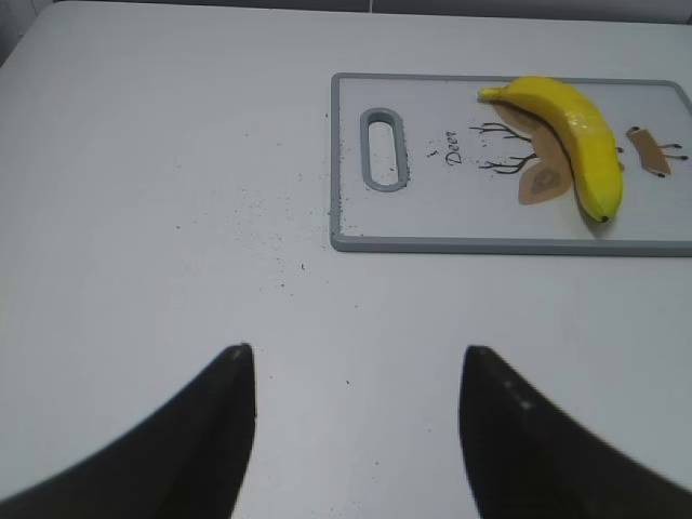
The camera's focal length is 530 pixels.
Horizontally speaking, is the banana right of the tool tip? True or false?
True
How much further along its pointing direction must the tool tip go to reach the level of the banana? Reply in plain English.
Estimated 34.4 centimeters.
